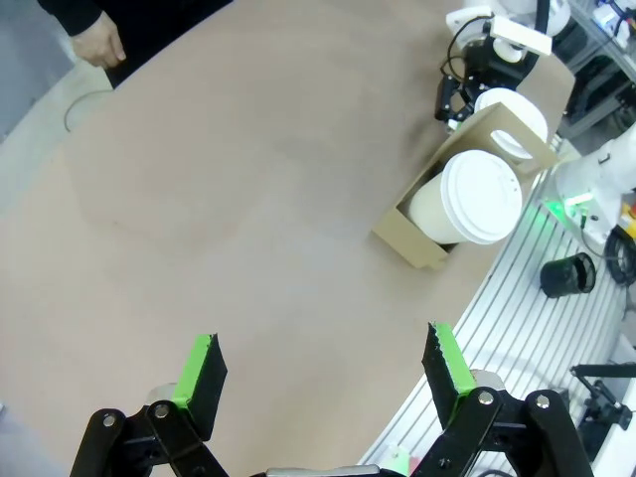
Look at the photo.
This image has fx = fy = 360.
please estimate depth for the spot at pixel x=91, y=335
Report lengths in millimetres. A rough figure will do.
around 387 millimetres
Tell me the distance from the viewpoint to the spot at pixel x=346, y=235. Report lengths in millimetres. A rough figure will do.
around 468 millimetres
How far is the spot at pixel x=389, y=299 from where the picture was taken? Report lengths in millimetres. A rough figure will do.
around 457 millimetres
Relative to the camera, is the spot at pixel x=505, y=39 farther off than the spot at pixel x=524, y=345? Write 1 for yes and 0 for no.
0
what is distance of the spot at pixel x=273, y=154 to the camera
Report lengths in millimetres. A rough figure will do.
around 478 millimetres
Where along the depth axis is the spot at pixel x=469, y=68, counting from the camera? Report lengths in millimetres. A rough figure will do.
around 425 millimetres
